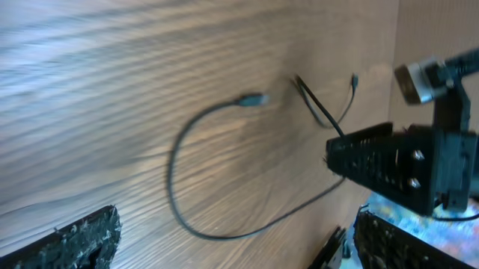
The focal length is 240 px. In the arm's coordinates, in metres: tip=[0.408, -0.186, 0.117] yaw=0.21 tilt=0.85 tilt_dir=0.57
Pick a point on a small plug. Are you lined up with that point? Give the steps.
Small plug: at (255, 99)
Going straight down, the gripper lands at: (113, 156)
Error right in the image ~ 0.162 m
Error up in the image ~ 0.038 m
Image right, in the arm's axes = (cos(yaw), sin(yaw)) = (cos(0.21), sin(0.21)) = (0.978, 0.208)
Image up, in the arm's axes = (-sin(yaw), cos(yaw)) = (-0.208, 0.978)
Move = error right * image right + error up * image up = 0.162 * (0.978, 0.208) + 0.038 * (-0.208, 0.978) = (0.151, 0.071) m
Target = tip + move = (0.408, -0.186) + (0.151, 0.071) = (0.559, -0.115) m
Length of the move = sqrt(0.151**2 + 0.071**2) = 0.167 m
Lined up (within 0.02 m)? 0.167 >= 0.02, so no
